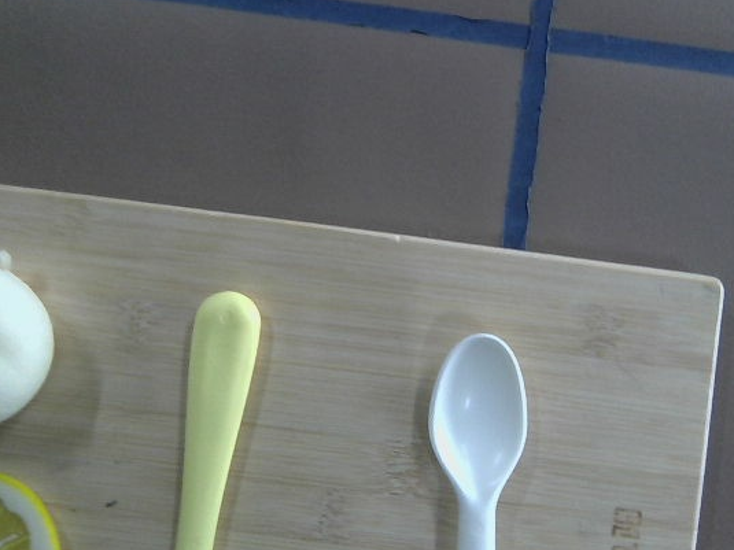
The surface at <345, 519> — depth, in cm? Number only.
Answer:
22.6
Depth estimate for the surface at <136, 331>, please. In cm, please. Number only.
Answer:
22.9
What is the distance between the camera and the surface at <228, 45>, in cm? Number only.
Answer:
24.9
Range to the surface at <133, 273>, in cm? Number only.
Answer:
23.1
distance camera the surface at <719, 240>
In cm, please. Number only.
Answer:
24.0
Give me the range from the camera to the surface at <613, 210>. In cm, please. Number only.
Answer:
24.2
